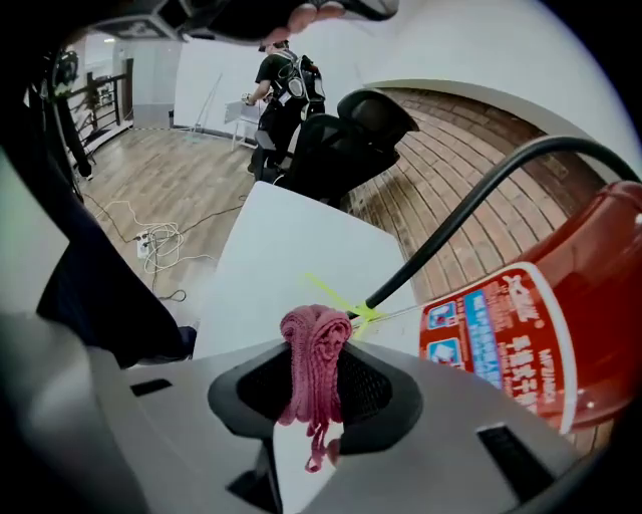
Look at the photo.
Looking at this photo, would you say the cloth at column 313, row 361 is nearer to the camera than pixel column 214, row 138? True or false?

True.

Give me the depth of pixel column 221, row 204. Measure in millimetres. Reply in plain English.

The camera is 1182 millimetres from pixel column 221, row 204.

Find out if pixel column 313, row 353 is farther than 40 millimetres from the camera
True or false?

True.

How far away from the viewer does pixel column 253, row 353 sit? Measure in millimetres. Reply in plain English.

Pixel column 253, row 353 sits about 75 millimetres away.

